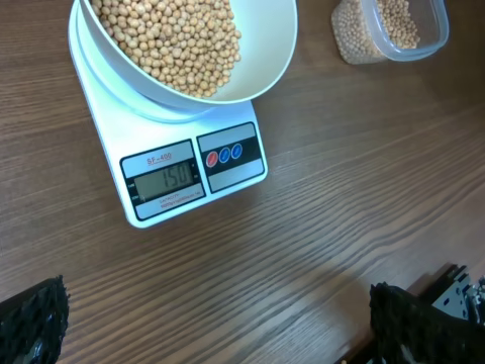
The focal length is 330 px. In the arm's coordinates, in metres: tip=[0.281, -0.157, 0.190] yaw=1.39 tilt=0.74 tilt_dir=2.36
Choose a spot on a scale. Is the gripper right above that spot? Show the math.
Scale: at (184, 155)
Going straight down, the gripper lands at: (112, 250)
Offset right in the image ≈ 0.054 m
Offset up in the image ≈ 0.085 m
Image right, in the arm's axes = (cos(yaw), sin(yaw)) = (cos(1.39), sin(1.39)) = (0.180, 0.984)
Image up, in the arm's axes = (-sin(yaw), cos(yaw)) = (-0.984, 0.180)
Move = offset right * image right + offset up * image up = 0.054 * (0.180, 0.984) + 0.085 * (-0.984, 0.180) = (-0.074, 0.068) m
Target = tip + move = (0.281, -0.157) + (-0.074, 0.068) = (0.207, -0.089) m
Length of the move = sqrt((-0.074)^2 + 0.068^2) = 0.100 m
Lined up (within 0.02 m)? 0.100 >= 0.02, so no
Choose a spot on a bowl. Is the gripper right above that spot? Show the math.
Bowl: at (265, 20)
Going straight down, the gripper lands at: (112, 250)
Offset right in the image ≈ 0.104 m
Offset up in the image ≈ 0.200 m
Image right, in the arm's axes = (cos(yaw), sin(yaw)) = (cos(1.39), sin(1.39)) = (0.180, 0.984)
Image up, in the arm's axes = (-sin(yaw), cos(yaw)) = (-0.984, 0.180)
Move = offset right * image right + offset up * image up = 0.104 * (0.180, 0.984) + 0.200 * (-0.984, 0.180) = (-0.178, 0.138) m
Target = tip + move = (0.281, -0.157) + (-0.178, 0.138) = (0.103, -0.019) m
Length of the move = sqrt((-0.178)^2 + 0.138^2) = 0.225 m
Lined up (within 0.02 m)? 0.225 >= 0.02, so no
